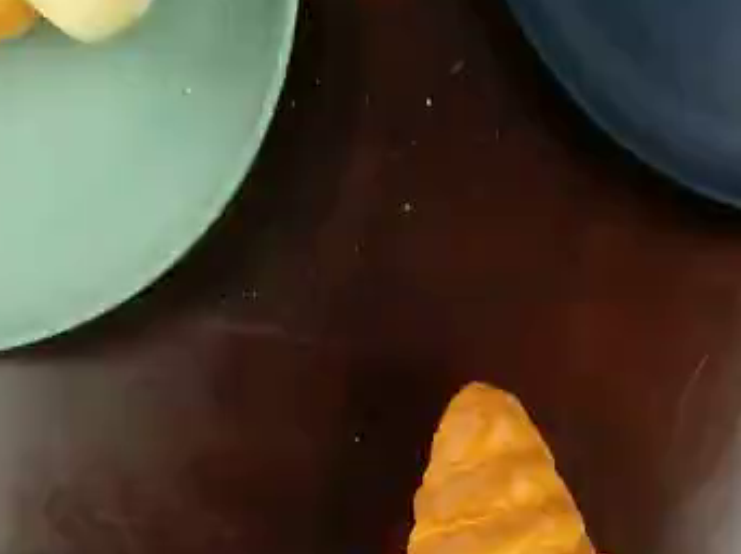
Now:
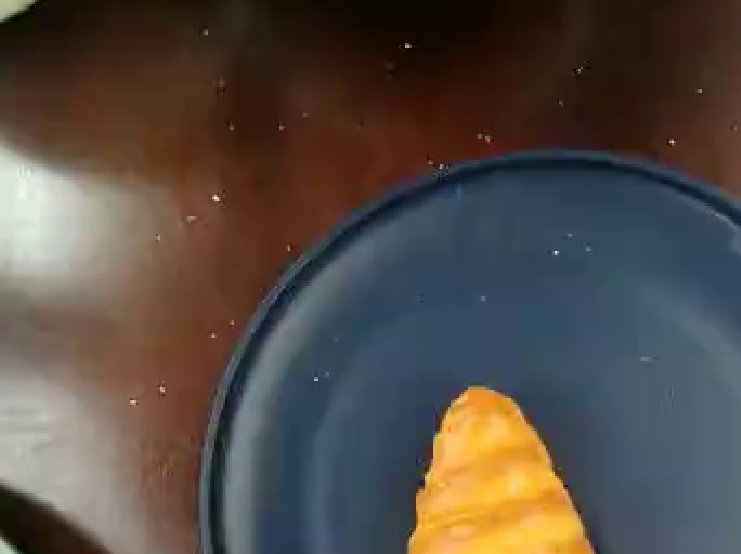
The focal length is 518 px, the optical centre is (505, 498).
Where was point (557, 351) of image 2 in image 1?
out of view
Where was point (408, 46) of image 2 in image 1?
out of view
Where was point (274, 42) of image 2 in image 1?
out of view
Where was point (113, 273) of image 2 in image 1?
out of view
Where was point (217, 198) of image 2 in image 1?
out of view
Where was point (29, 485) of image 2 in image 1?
out of view
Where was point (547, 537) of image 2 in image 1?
moved
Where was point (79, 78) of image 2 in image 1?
out of view
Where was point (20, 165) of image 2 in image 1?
out of view
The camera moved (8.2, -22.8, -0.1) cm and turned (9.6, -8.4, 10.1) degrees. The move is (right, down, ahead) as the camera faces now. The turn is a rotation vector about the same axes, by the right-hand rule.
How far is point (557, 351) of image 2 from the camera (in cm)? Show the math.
In image 1: out of view, so can't triangulate
Estimated depth ≈ 20.1 cm
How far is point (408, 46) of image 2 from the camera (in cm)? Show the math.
In image 1: out of view, so can't triangulate
Estimated depth ≈ 20.0 cm
